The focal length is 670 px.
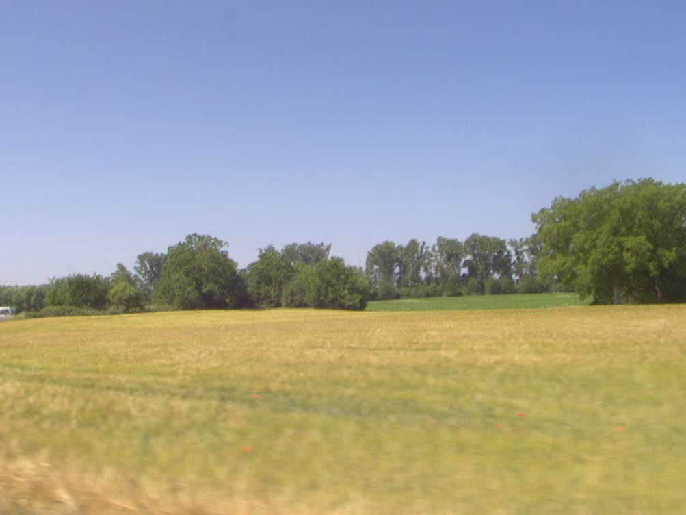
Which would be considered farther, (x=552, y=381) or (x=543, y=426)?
(x=552, y=381)

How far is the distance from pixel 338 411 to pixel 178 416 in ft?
8.52

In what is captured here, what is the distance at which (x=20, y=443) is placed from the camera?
262 inches

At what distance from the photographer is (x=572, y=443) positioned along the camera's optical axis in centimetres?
812

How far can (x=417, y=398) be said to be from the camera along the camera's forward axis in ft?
36.2

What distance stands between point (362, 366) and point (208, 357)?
5448 millimetres

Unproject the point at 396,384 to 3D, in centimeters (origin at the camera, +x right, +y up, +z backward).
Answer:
(102, -236, -1291)

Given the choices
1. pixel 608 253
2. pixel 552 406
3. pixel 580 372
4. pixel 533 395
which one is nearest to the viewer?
pixel 552 406

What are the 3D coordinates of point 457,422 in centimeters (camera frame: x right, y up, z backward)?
(165, -229, -971)

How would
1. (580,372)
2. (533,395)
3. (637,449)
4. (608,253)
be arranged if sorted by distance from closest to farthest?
1. (637,449)
2. (533,395)
3. (580,372)
4. (608,253)

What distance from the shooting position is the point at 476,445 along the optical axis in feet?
24.8

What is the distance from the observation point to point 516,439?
7922 millimetres

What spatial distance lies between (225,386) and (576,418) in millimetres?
6641

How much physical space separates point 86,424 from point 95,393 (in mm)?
3297

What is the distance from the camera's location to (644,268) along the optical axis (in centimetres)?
8190

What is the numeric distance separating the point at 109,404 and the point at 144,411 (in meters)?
1.03

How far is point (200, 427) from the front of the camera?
8882 millimetres

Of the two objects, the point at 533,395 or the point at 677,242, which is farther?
the point at 677,242

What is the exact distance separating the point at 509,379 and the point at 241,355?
9.30 m

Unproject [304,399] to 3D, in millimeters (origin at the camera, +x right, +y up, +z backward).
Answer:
(-667, -2350, -11389)

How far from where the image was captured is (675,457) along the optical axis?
7.37 meters

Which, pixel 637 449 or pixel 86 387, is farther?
pixel 86 387

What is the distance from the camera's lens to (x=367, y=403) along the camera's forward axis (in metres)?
10.6
